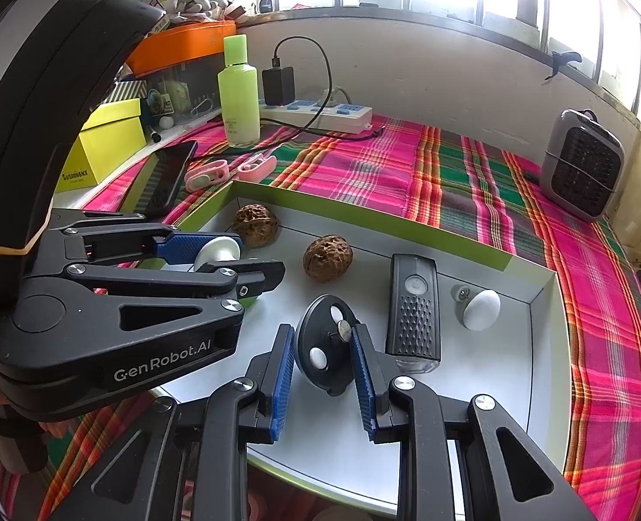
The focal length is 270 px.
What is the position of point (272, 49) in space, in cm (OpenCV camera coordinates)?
(-10.5, -46.9, 45.2)

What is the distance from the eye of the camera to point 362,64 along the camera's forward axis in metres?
0.426

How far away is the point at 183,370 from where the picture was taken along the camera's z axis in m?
0.067

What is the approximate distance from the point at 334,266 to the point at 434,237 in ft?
0.207

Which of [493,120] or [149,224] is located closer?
[149,224]

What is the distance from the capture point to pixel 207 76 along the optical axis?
438 mm

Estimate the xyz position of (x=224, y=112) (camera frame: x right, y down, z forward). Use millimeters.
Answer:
(-122, -190, 289)

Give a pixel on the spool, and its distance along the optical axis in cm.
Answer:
[217,252], 14.4 cm

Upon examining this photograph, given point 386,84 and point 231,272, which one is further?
point 386,84

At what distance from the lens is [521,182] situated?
27.9 centimetres

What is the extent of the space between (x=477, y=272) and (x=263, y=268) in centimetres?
13.1

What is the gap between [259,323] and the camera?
0.146m

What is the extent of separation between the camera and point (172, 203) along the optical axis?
0.229 m

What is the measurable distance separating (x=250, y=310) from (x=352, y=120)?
300 millimetres

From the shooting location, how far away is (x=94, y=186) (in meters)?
0.297

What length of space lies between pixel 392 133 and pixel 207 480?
1.371 ft

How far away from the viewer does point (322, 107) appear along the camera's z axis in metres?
0.331

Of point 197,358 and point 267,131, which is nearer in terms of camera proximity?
point 197,358
